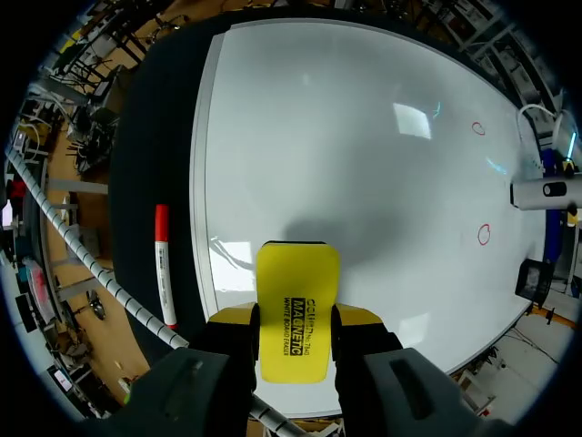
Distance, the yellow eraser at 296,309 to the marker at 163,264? 15.4 centimeters.
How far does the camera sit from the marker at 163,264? 16.2 centimeters.
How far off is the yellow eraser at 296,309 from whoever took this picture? 9.7 centimeters.
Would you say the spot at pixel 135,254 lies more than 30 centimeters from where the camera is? No.
